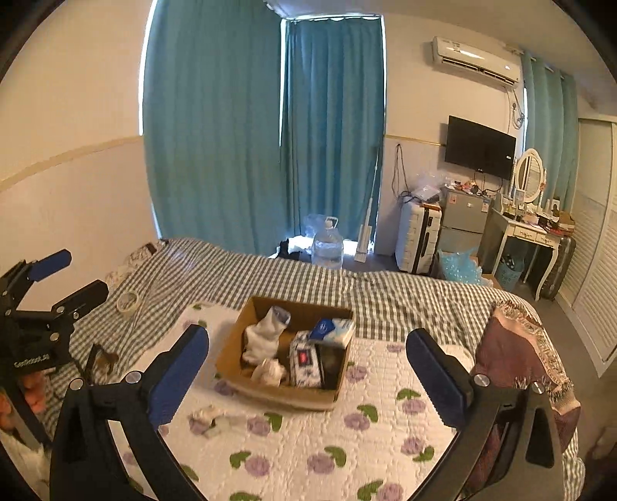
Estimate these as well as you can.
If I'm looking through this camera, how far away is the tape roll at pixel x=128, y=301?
61.6 centimetres

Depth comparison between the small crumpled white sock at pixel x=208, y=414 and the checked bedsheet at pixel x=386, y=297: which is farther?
The checked bedsheet

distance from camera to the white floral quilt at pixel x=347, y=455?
29.5 centimetres

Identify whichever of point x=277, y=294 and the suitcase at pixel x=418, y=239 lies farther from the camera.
The suitcase at pixel x=418, y=239

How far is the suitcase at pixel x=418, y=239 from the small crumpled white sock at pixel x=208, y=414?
179.4 centimetres

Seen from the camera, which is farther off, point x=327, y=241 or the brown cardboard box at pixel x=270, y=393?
Point x=327, y=241

